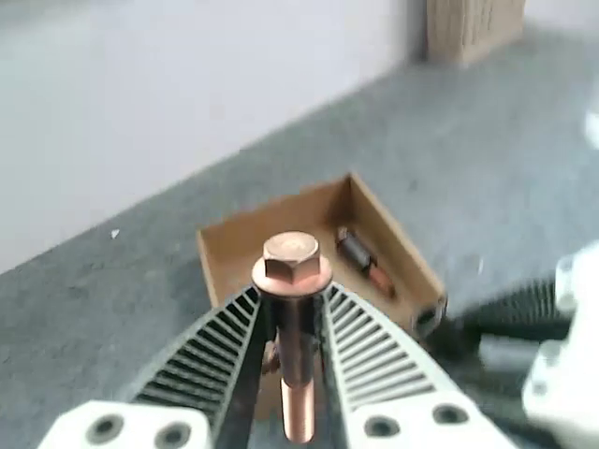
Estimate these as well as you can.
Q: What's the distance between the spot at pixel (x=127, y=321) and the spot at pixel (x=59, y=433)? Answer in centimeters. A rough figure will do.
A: about 33 centimeters
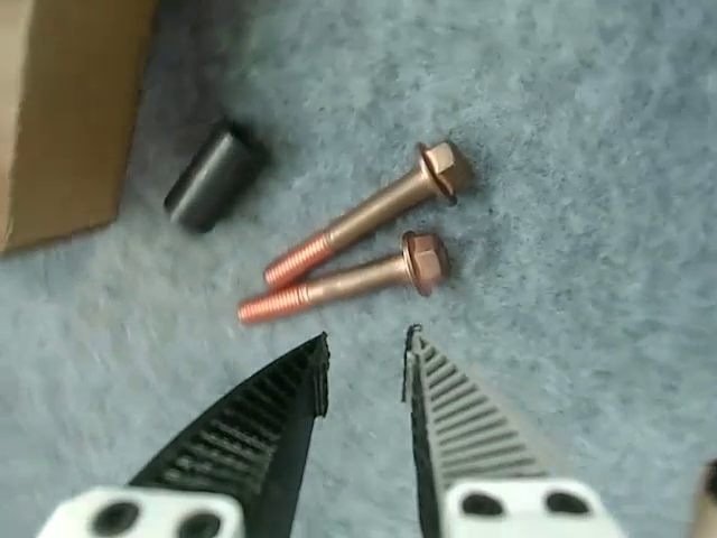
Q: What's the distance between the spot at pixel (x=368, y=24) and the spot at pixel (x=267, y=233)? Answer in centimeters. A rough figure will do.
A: about 7 centimeters
